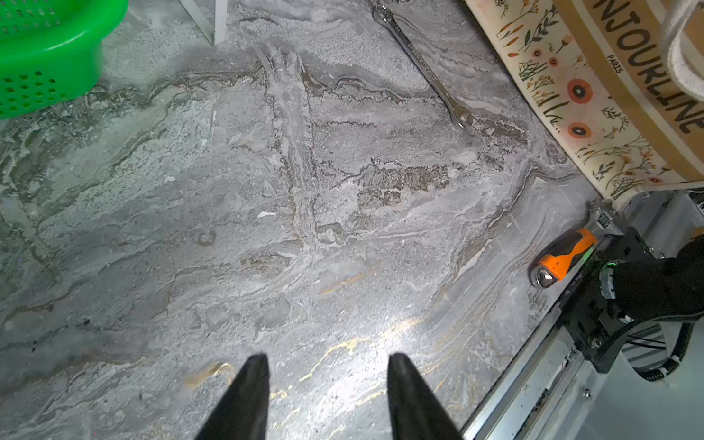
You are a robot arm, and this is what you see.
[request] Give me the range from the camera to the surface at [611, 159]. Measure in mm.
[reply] 445 mm
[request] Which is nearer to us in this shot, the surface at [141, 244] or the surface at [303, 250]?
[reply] The surface at [141, 244]
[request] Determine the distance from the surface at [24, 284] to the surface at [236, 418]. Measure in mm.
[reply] 226 mm
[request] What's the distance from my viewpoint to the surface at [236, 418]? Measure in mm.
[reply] 72 mm
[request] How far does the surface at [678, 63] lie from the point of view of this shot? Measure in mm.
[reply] 287 mm
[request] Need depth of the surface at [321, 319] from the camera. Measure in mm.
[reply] 274 mm
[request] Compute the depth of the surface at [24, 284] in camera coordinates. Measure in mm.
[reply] 198 mm
